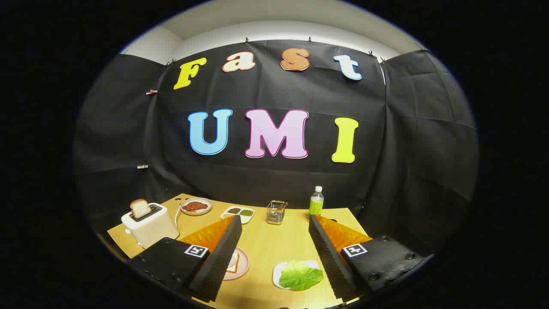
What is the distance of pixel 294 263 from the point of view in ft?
1.129

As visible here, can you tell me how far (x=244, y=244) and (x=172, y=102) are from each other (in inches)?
47.62

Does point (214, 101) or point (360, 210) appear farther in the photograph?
point (360, 210)

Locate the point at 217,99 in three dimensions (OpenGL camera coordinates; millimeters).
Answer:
(-402, 457, -782)

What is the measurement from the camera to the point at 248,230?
55.3 centimetres

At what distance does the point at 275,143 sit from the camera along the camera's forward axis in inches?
31.69

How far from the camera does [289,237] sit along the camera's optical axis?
511 millimetres

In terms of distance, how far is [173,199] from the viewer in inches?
30.32

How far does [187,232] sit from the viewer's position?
45.3 cm

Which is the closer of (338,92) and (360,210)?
(338,92)

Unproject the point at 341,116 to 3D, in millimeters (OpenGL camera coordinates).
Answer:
(392, 316, -779)

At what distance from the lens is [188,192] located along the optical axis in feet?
2.952

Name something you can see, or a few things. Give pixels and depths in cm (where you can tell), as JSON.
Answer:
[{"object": "light wooden tabletop", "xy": [266, 244], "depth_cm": 45.6}, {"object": "leafy greens", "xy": [300, 276]}, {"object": "toaster", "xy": [150, 225]}, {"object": "pink plate", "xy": [243, 262], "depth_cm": 32.5}]

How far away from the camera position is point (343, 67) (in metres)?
0.719

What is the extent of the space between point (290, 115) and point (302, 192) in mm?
537

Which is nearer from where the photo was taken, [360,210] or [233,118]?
[233,118]

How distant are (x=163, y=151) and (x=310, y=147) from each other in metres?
1.125

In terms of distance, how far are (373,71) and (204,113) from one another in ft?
4.405
